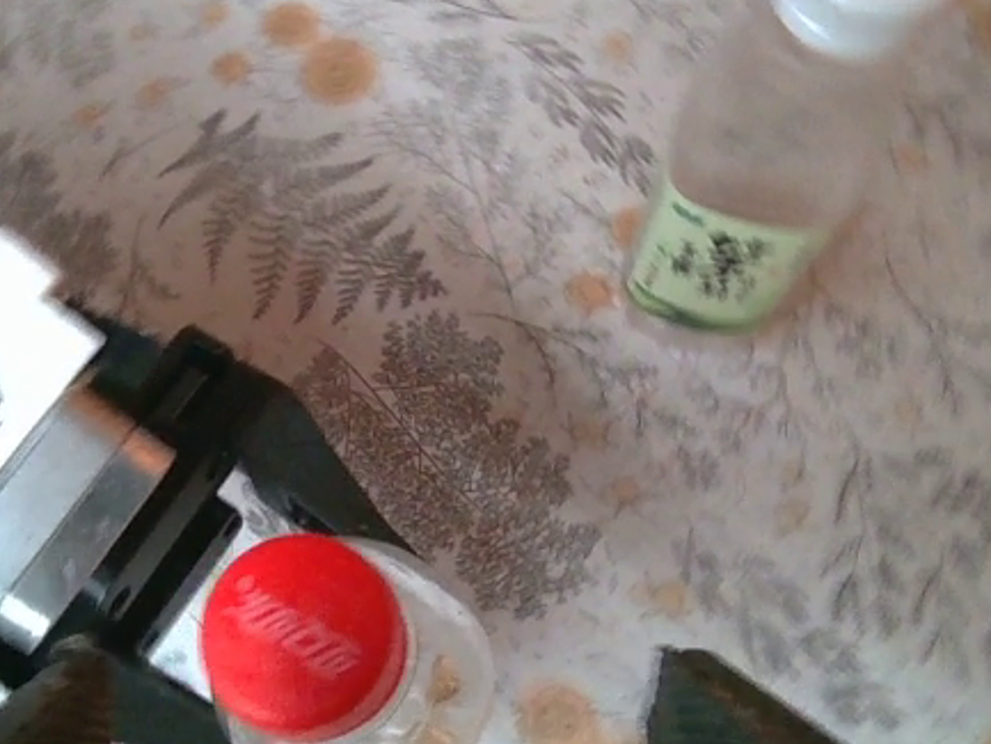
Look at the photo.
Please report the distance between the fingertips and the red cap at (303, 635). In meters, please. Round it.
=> 0.04
